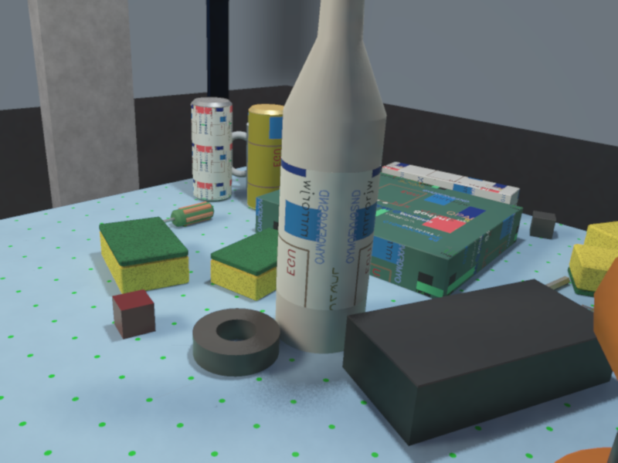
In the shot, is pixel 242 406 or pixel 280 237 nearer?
pixel 242 406

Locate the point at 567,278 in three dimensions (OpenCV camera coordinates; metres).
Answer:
(0.269, 0.050, 0.587)

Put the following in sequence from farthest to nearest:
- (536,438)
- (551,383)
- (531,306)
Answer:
(531,306) > (551,383) > (536,438)

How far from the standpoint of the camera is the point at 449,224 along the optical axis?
1.993ft

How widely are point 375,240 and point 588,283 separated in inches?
8.52

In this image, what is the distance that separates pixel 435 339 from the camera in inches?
15.41

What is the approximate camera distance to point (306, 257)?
16.57 inches

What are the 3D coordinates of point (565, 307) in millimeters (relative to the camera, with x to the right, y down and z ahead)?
(203, 60, 445)

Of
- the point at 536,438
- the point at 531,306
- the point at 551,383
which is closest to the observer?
the point at 536,438

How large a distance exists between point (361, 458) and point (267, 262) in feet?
0.727

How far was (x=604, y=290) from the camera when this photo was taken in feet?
0.901

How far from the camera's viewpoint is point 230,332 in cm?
45.7

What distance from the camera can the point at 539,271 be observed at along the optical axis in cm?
61.9

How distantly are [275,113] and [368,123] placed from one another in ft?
1.066

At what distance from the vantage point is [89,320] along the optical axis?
475mm

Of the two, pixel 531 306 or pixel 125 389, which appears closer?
pixel 125 389

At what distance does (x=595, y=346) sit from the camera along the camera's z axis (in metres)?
0.409

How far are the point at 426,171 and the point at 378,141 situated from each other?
0.453m

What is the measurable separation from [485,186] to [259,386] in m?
0.500

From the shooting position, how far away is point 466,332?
40.2cm

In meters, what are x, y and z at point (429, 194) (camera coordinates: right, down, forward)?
(0.150, -0.046, 0.703)

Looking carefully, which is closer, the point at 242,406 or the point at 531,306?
the point at 242,406

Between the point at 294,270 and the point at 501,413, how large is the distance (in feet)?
0.584
